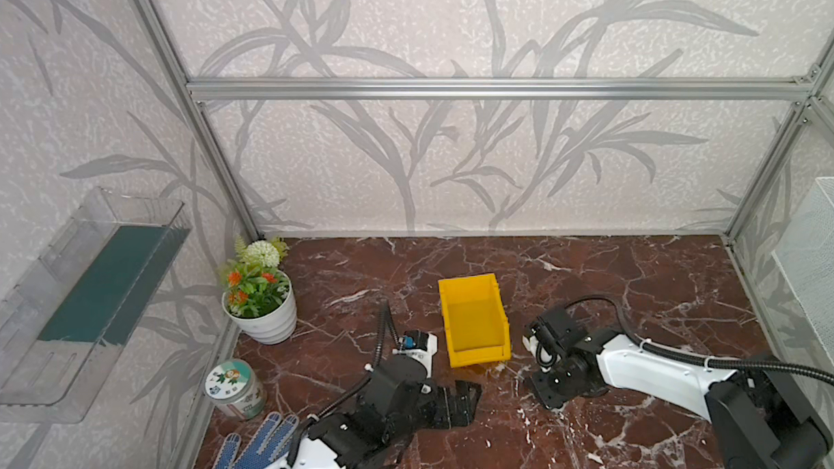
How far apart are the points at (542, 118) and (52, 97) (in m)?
0.805
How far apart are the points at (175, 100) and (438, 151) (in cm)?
51.3
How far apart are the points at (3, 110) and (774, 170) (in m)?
1.318
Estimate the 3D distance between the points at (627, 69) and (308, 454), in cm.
86.4
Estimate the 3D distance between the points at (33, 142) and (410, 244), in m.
0.714
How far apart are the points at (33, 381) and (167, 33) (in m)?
0.612
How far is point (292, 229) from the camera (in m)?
1.271
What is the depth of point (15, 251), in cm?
63.0
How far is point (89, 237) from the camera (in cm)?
74.9
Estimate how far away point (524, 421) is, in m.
0.932
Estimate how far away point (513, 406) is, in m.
0.955
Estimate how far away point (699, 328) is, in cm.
106.8
